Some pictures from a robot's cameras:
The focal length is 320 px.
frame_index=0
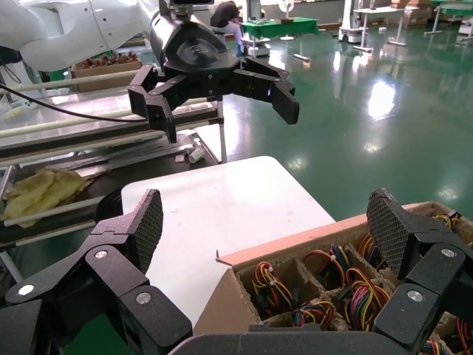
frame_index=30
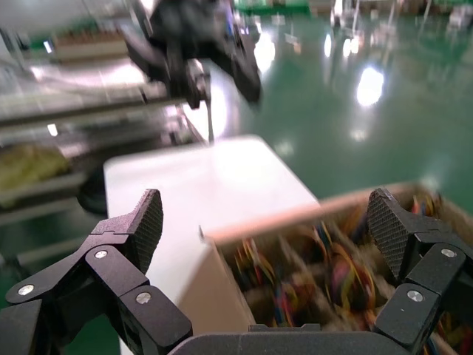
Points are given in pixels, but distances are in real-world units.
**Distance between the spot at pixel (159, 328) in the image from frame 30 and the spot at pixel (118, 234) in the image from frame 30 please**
4.8 cm

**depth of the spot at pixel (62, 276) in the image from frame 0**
9.1 cm

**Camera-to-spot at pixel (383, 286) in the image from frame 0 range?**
42.0 cm

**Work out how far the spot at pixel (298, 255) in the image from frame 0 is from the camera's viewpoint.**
45.4 cm

